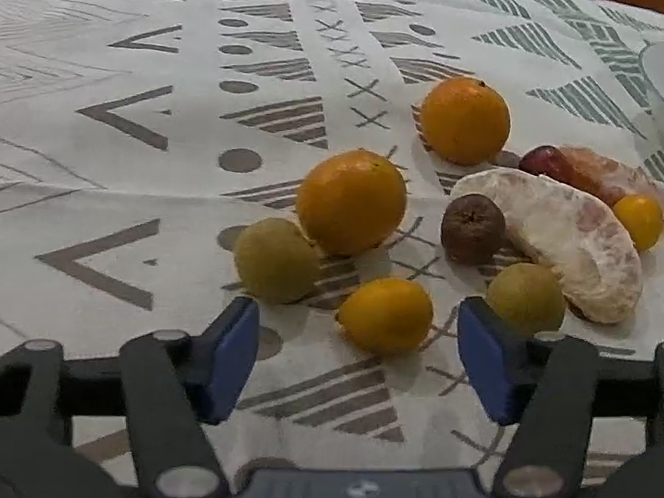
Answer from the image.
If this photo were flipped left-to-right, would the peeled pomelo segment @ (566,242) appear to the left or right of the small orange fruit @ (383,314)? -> left
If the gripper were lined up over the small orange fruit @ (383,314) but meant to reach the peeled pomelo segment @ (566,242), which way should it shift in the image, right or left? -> right
